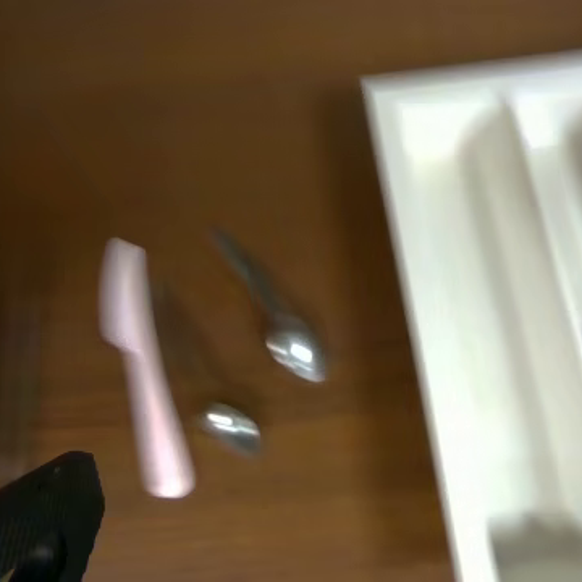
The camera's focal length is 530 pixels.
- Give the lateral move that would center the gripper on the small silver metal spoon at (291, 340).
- I'd say 4.0 centimetres to the left.
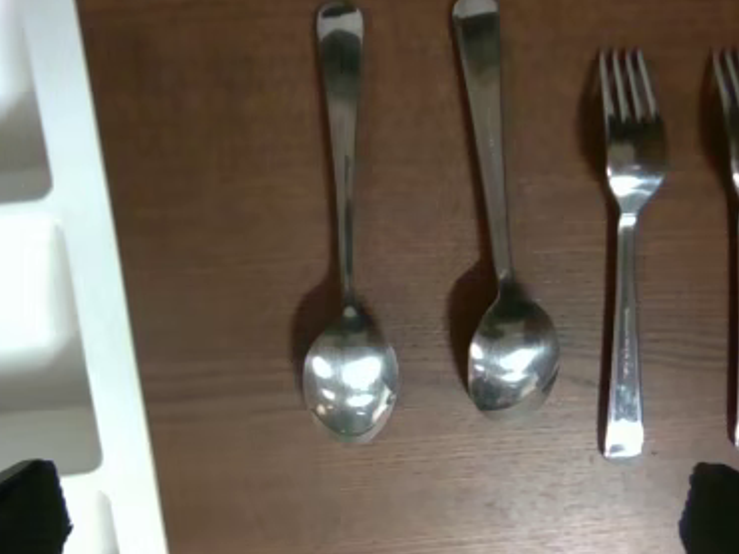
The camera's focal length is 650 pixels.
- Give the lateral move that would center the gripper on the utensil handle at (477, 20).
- I'd say 4.5 centimetres to the right.
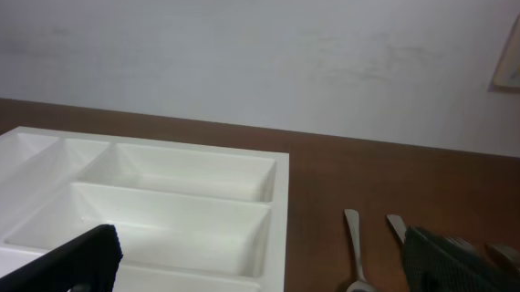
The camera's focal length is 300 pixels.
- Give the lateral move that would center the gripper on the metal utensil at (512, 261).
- I'd say 28.3 centimetres to the right.
